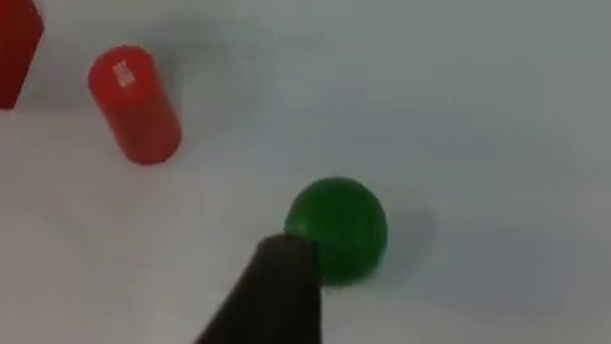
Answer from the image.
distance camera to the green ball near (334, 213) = 411mm
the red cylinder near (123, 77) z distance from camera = 423mm
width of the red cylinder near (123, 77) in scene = 26mm
